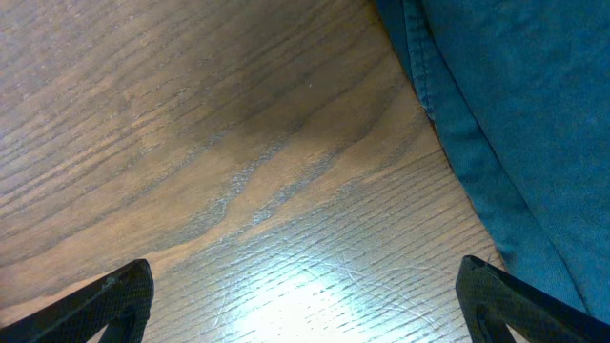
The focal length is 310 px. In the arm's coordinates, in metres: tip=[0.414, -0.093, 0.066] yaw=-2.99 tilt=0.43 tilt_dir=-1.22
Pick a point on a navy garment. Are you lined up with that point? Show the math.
Navy garment: pixel (505, 60)
Spot straight below the gripper: (315, 232)
Gap right in the picture ≈ 0.096 m
Gap up in the picture ≈ 0.090 m
Picture right, in the arm's axes = (cos(yaw), sin(yaw)) = (cos(-2.99), sin(-2.99)) = (-0.989, -0.151)
Picture up, in the arm's axes = (-sin(yaw), cos(yaw)) = (0.151, -0.989)
Move = gap right * picture right + gap up * picture up = 0.096 * (-0.989, -0.151) + 0.090 * (0.151, -0.989) = (-0.081, -0.104) m
Target = tip + move = (0.414, -0.093) + (-0.081, -0.104) = (0.333, -0.197) m
Distance to move = sqrt((-0.081)^2 + (-0.104)^2) = 0.132 m
Lined up (within 0.02 m)? 0.132 >= 0.02, so no
